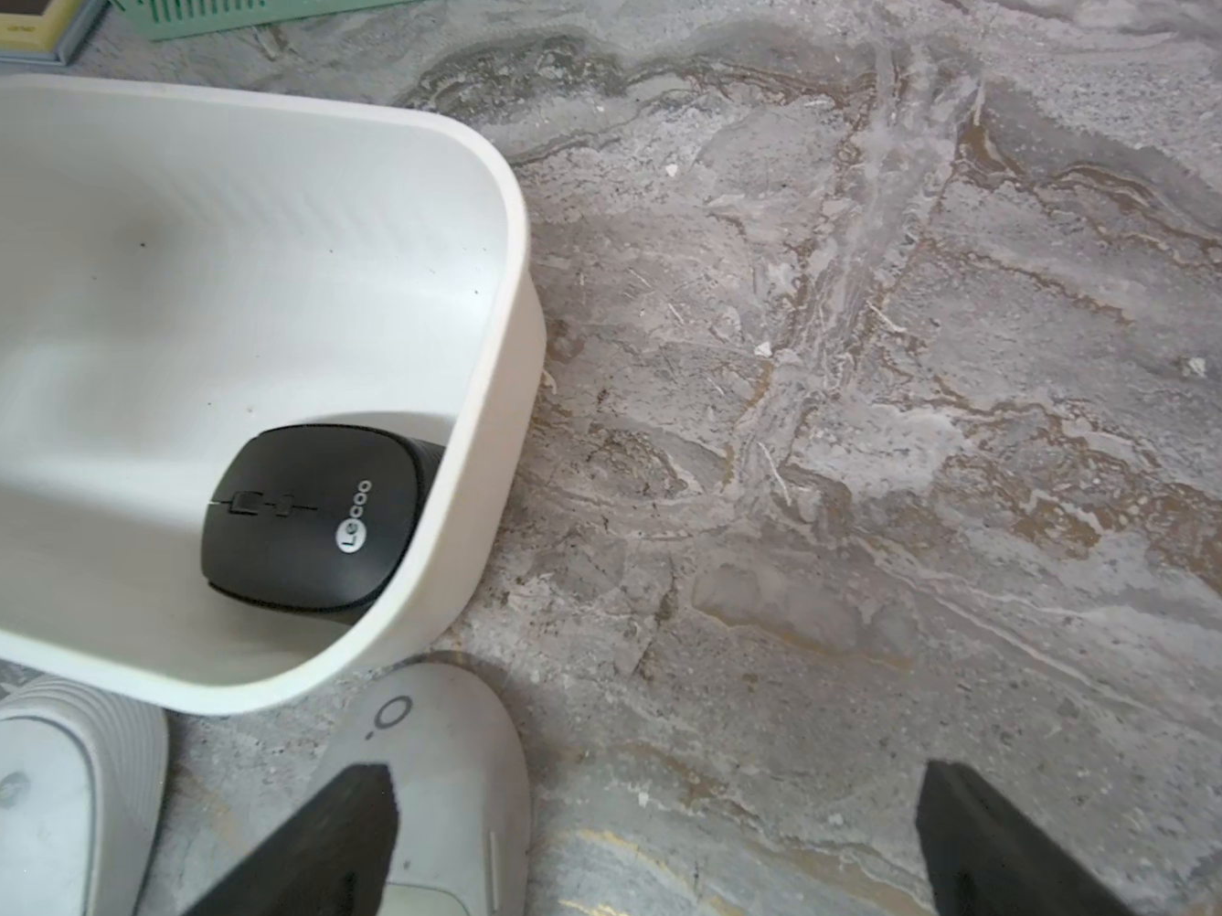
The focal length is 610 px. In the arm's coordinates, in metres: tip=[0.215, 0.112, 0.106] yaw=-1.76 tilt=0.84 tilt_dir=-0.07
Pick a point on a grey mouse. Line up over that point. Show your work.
Grey mouse: pixel (465, 760)
Where the gripper would land: (707, 750)
Gap right in the picture: about -0.064 m
Gap up in the picture: about -0.001 m
Picture right, in the arm's axes = (cos(yaw), sin(yaw)) = (cos(-1.76), sin(-1.76)) = (-0.188, -0.982)
Picture up, in the arm's axes = (-sin(yaw), cos(yaw)) = (0.982, -0.188)
Move = gap right * picture right + gap up * picture up = -0.064 * (-0.188, -0.982) + (-0.001) * (0.982, -0.188) = (0.011, 0.063) m
Target = tip + move = (0.215, 0.112) + (0.011, 0.063) = (0.226, 0.175) m
Length of the move = sqrt(0.011^2 + 0.063^2) = 0.064 m
Lined up already (within 0.02 m)? 0.064 >= 0.02, so no
